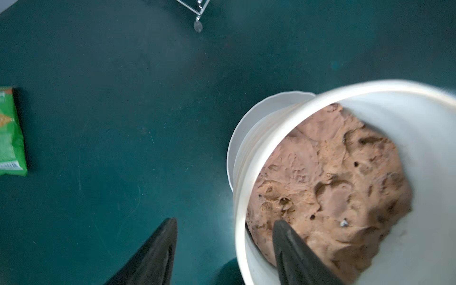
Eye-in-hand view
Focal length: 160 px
Q1. right shift needed to reach the big lumpy brown mass near (331, 184)? Reply YES or NO.
A1. YES

Q2. After a 100 millimetres push forward along its pointing axis, is the end effector still shy of the big lumpy brown mass near (331, 184)? Reply YES or NO.
A2. NO

